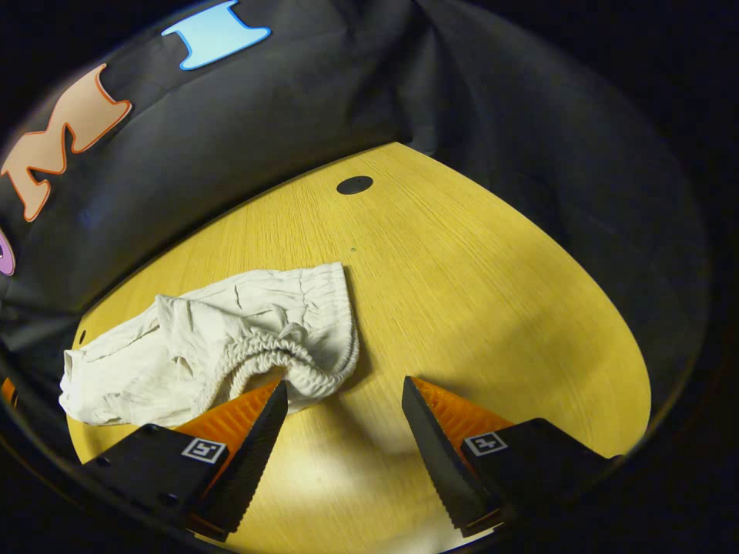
What's the z-distance of the elastic waist located at (285, 358) from the camera (mm)?
137
What's the z-distance of the tabletop located at (502, 308) from the camera (mm)?
169
What's the z-distance of point (511, 251) from the camera (mm)?
200
What's the z-distance of point (321, 147) from the camera (mm)?
380
What's the z-distance of point (373, 144) from the camera (mm)?
409
What's the z-distance of point (470, 415) from the camera (mm)?
94
